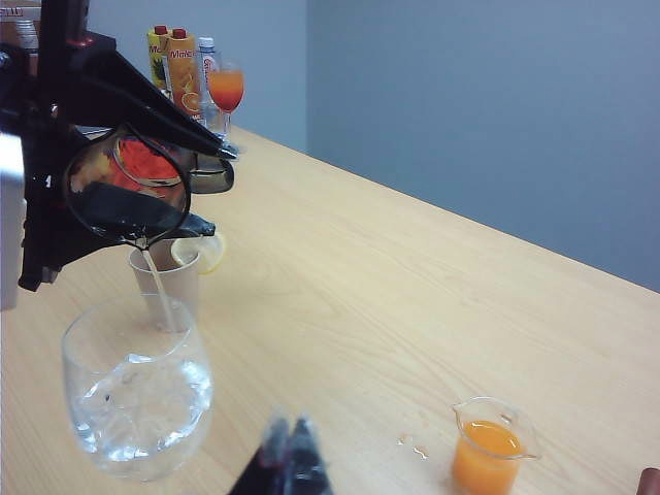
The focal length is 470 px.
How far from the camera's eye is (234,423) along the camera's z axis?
43.9cm

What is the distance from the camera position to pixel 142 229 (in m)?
0.257

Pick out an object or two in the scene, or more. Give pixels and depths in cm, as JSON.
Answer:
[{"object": "smoky grey measuring cup", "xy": [129, 190], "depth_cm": 25.0}]

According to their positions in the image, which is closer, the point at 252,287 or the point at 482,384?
the point at 482,384

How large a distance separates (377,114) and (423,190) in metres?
0.397

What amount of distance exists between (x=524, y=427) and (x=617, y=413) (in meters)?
0.100

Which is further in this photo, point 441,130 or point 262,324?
point 441,130

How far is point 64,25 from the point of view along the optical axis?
0.204 m

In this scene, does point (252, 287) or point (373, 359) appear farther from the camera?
point (252, 287)

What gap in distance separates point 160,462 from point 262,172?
2.571 feet

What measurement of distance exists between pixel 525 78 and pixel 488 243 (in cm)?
98.7

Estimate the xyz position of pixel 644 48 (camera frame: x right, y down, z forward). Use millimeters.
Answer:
(807, -516, 1227)

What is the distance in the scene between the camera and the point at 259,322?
56.7 centimetres

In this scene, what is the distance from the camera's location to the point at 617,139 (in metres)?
1.353

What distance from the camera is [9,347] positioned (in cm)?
51.5

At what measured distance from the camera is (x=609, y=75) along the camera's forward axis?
1313mm

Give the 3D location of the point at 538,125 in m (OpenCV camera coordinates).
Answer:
(0.653, -0.389, 1.517)

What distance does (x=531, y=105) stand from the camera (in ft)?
4.971
